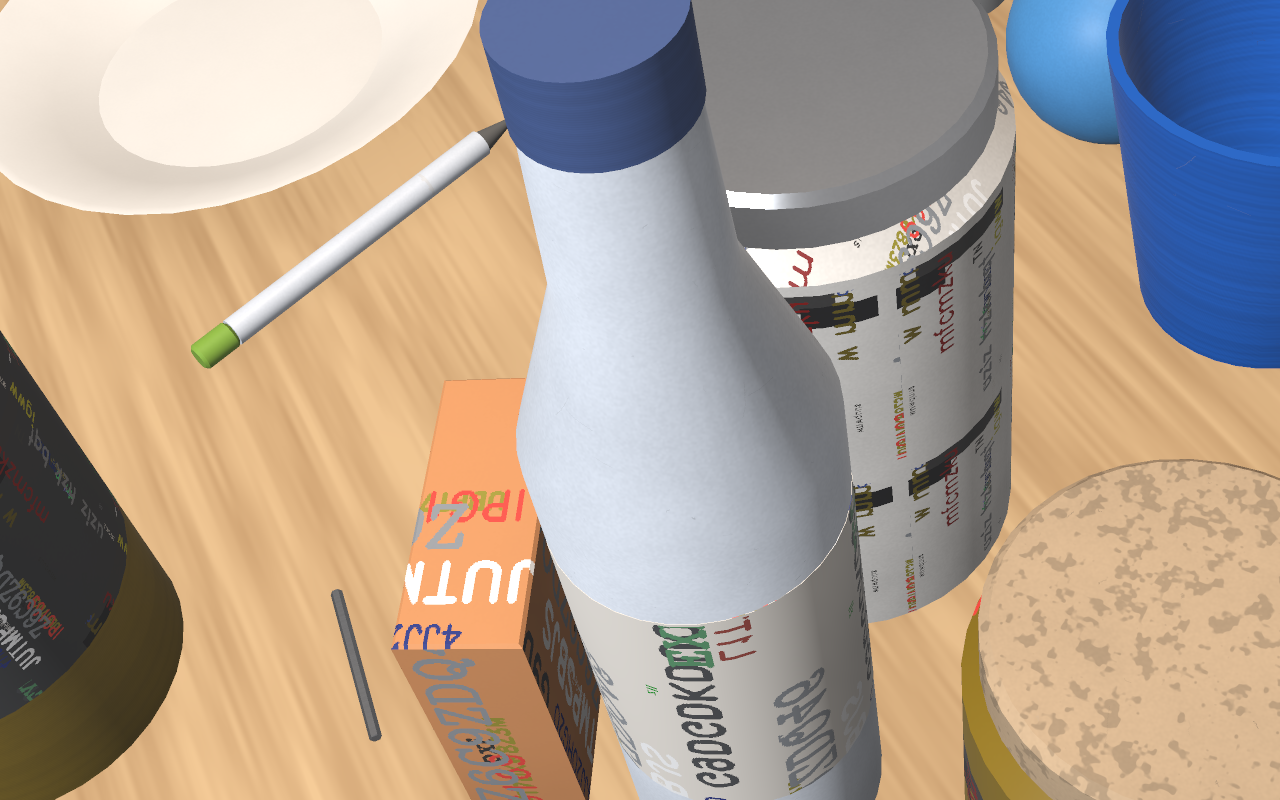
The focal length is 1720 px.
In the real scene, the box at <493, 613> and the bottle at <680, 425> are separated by 101 mm, point to point.
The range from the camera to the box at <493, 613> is 365 mm.
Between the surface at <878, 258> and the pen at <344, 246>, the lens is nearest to the surface at <878, 258>.
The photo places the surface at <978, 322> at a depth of 364 mm.
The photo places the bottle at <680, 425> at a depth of 280 mm.
